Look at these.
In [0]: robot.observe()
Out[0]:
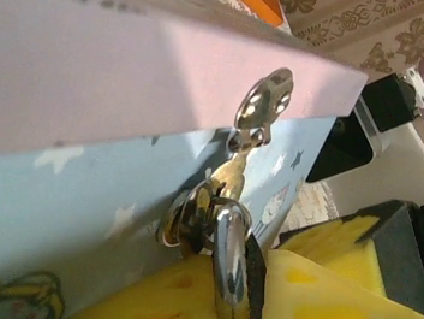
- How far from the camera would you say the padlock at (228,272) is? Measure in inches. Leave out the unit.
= 2.9
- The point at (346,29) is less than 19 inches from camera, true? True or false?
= False.
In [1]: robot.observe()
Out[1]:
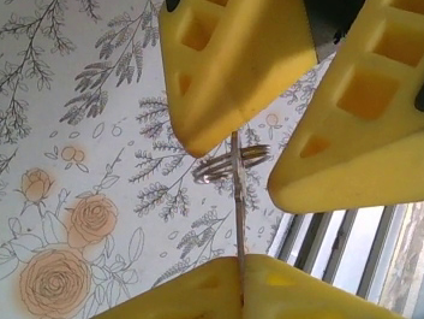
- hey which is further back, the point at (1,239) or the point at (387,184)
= point at (1,239)
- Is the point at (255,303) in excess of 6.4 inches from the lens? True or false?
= False.
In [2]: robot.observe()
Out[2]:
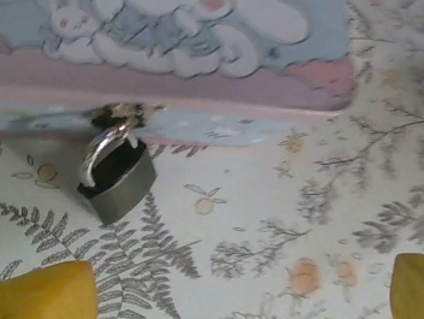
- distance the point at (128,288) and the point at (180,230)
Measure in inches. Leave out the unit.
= 1.3
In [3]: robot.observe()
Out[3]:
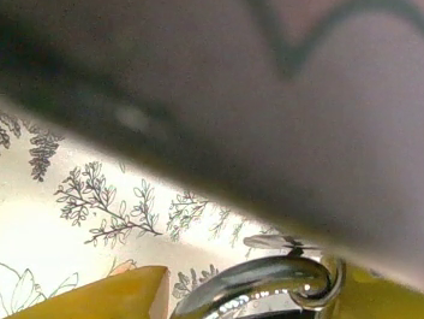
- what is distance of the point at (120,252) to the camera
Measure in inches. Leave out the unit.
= 6.2
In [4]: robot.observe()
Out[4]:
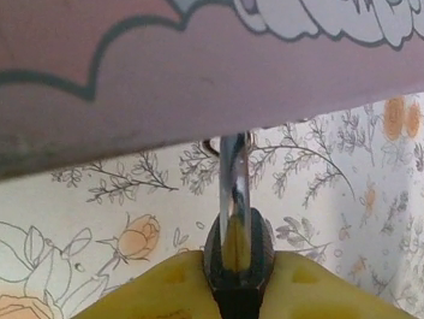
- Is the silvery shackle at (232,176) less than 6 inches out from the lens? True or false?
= True.
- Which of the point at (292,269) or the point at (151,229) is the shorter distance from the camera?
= point at (292,269)
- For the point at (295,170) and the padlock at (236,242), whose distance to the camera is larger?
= point at (295,170)
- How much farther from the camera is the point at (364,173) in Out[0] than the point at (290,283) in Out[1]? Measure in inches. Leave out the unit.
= 5.2
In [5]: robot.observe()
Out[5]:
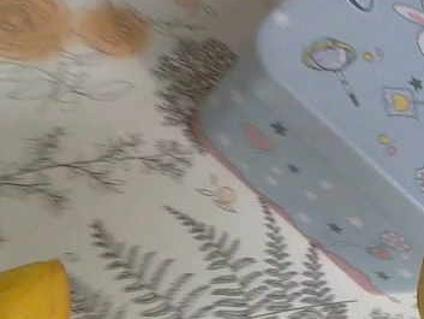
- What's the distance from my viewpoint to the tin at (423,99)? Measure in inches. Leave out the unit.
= 6.4
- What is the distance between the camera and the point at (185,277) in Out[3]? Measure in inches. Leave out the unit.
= 8.1
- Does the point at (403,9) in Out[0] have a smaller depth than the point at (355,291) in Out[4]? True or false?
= False.
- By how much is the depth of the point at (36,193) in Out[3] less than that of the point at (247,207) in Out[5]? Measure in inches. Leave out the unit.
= 3.6
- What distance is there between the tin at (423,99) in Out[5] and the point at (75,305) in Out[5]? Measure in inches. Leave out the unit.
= 5.7
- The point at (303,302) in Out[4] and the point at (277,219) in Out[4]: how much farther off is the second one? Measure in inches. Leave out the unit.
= 6.7
